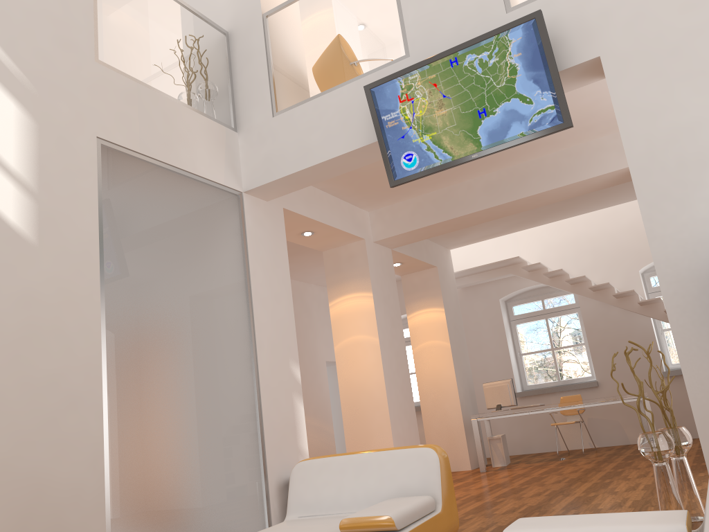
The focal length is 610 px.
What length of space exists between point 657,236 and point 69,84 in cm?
400

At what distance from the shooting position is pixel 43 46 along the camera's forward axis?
13.5ft

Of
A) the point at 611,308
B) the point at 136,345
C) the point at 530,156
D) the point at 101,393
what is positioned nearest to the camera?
the point at 101,393

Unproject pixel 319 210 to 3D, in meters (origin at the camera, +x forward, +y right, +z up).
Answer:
(6.74, -0.38, 0.60)

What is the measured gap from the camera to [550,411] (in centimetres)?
805

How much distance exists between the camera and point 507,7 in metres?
4.57

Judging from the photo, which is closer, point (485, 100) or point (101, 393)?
point (101, 393)

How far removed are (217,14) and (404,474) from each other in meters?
4.97

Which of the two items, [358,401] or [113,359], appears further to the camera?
[358,401]

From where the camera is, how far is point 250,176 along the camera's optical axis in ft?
18.4

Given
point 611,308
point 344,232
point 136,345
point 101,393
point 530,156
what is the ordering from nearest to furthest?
1. point 101,393
2. point 136,345
3. point 530,156
4. point 344,232
5. point 611,308

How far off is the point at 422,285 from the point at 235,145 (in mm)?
4597

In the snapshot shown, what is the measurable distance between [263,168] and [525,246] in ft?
21.1

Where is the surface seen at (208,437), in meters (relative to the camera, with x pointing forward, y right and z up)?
(4.58, -1.09, -1.28)

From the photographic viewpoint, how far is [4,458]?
326cm

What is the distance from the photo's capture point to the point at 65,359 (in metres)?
3.70

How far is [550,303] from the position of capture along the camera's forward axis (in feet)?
40.7

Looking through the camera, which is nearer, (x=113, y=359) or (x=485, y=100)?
(x=113, y=359)

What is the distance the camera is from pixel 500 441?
28.6 ft

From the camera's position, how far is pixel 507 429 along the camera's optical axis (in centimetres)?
1039

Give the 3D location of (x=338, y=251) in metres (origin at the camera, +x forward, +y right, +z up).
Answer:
(7.70, -0.20, 0.18)

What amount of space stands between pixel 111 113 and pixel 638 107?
365 centimetres

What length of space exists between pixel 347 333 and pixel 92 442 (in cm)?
403
